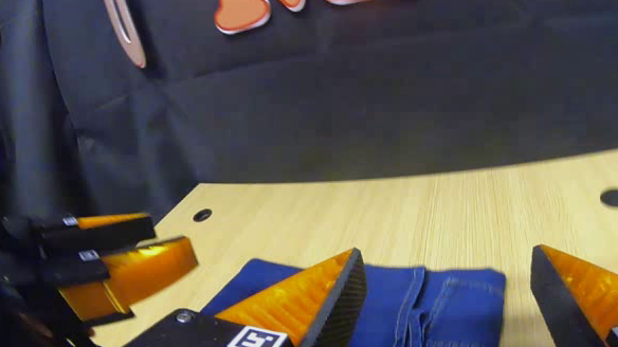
The surface at (261, 40) has a depth from the camera of 52.7 centimetres.
The surface at (152, 109) has a depth from the camera of 79.2 centimetres.
The camera depth at the surface at (461, 157) is 56.1 centimetres.
Measured from the camera, the surface at (419, 49) is 43.6 centimetres away.
The camera's distance to the surface at (448, 208) comes out to 52.0 centimetres.
In camera coordinates, the surface at (356, 345) has a depth of 32.8 centimetres.
The camera's distance to the surface at (602, 120) comes out to 40.0 centimetres.
Taking depth into account, the surface at (448, 208) and the surface at (152, 109) are 72.5 centimetres apart.
